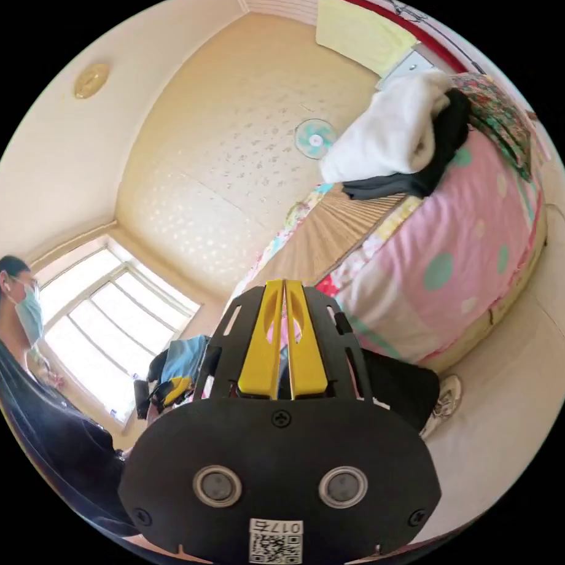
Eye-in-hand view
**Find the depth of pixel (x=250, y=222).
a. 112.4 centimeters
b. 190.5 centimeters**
b

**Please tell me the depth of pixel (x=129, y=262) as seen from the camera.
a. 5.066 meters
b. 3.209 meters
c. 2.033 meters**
c

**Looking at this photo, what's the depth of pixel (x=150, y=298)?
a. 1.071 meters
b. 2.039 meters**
b

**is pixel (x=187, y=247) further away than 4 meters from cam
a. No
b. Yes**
a

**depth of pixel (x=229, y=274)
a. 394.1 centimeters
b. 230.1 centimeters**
b

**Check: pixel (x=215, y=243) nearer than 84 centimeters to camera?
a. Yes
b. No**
b

